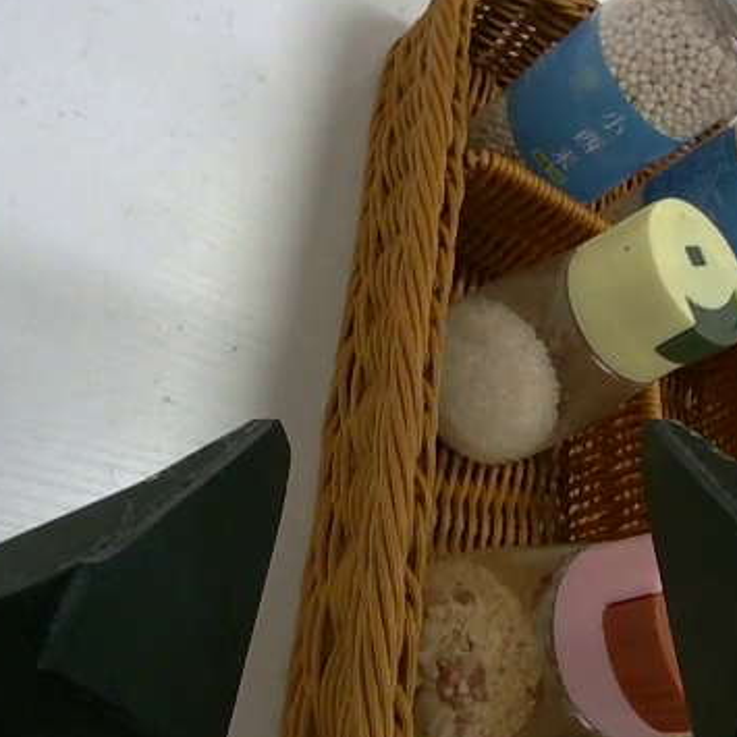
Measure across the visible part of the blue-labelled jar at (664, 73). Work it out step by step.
Actual size ≈ 5.5 cm
Edges: (607, 3), (708, 127)
Size in the image = √((708 − 607)² + (127 − 3)²) = 160 px
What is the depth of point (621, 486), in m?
0.29
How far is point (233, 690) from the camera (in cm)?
12.0
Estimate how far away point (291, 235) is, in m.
0.29
